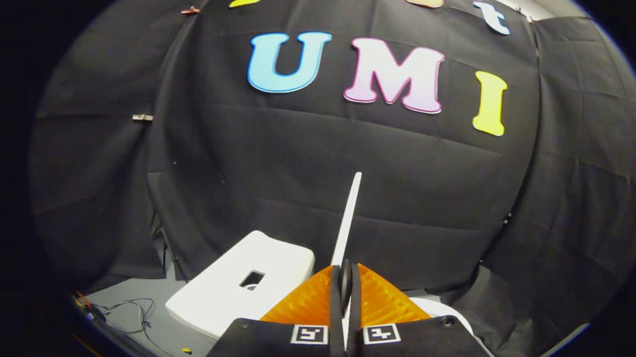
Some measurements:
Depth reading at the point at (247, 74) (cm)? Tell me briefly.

Around 76.2 centimeters.

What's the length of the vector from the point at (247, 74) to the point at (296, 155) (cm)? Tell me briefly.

Looks like 44.2 centimeters.

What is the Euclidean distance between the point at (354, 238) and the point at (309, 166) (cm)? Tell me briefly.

~35.0 centimeters

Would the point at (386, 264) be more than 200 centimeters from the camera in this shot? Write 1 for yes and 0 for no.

0

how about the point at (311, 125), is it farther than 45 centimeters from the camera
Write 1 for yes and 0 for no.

1

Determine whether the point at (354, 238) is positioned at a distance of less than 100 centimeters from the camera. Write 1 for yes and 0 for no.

1

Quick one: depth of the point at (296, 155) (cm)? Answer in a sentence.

That's 77.8 centimeters.

